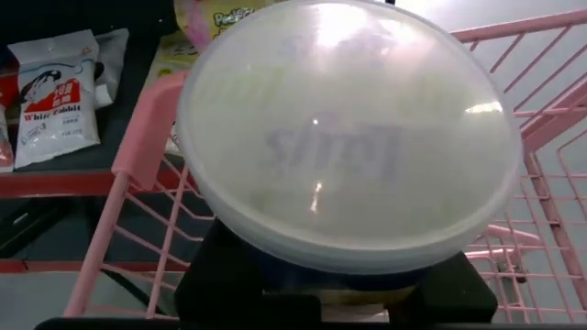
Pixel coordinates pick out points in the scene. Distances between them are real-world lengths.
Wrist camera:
How long would a straight line from the point at <88, 112> to the point at <215, 31> be?
Answer: ~26.6 centimetres
How long would a straight line from the point at <45, 307> to the point at <138, 39> be?
Answer: ~78.4 centimetres
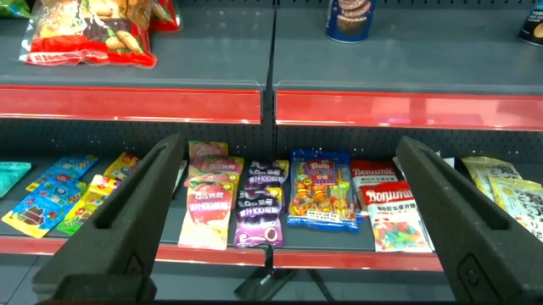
How long would a straight line from the point at <127, 87> to the point at <216, 49> be?
Answer: ~13.6 centimetres
How long would a straight line from the point at <401, 224> to the point at <234, 207> be?
Answer: ~38.3 centimetres
